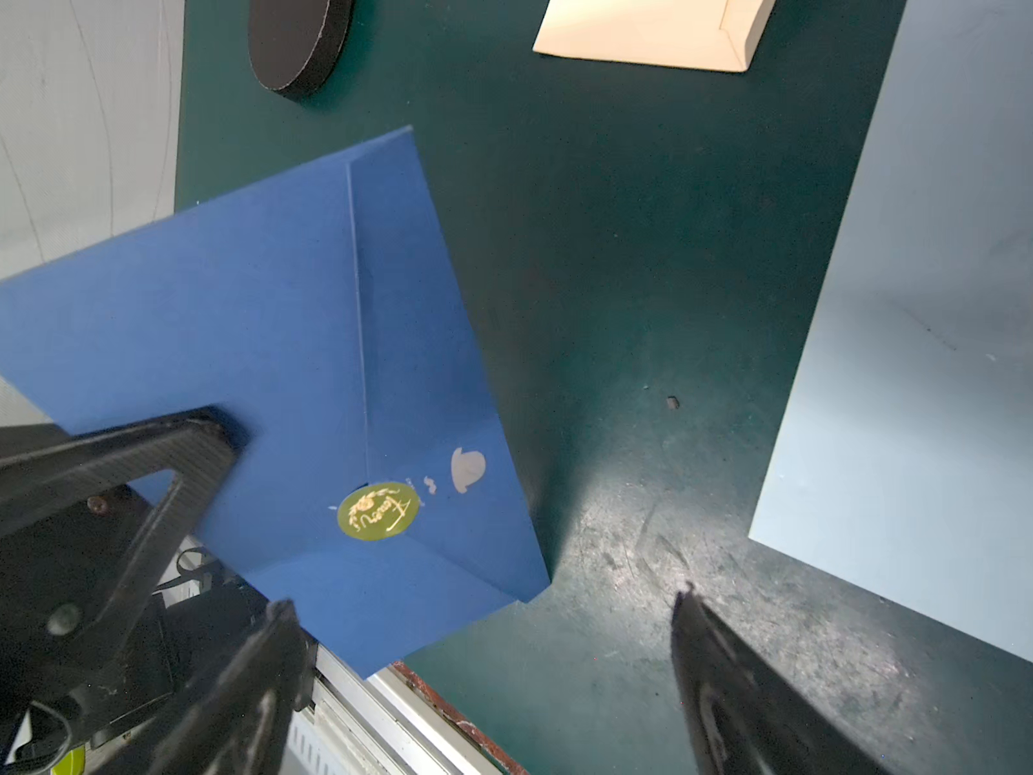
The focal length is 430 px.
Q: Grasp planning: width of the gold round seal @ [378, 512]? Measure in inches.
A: Around 1.3 inches, I'd say.
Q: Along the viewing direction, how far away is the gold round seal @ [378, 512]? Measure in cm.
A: That's 17.7 centimeters.
